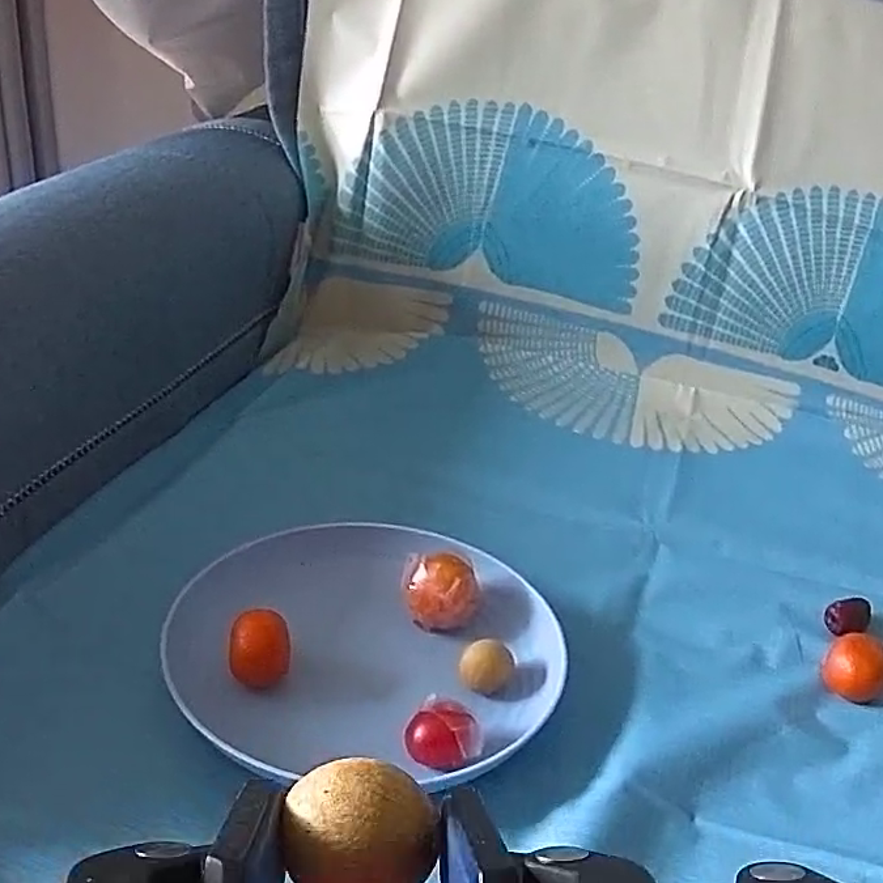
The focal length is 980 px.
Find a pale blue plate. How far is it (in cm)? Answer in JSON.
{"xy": [369, 669], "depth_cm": 46.9}
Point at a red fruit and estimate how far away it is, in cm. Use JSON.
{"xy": [441, 739], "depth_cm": 40.9}
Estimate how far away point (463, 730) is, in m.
0.41
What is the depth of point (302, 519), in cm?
57.1
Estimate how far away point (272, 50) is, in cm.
75.2
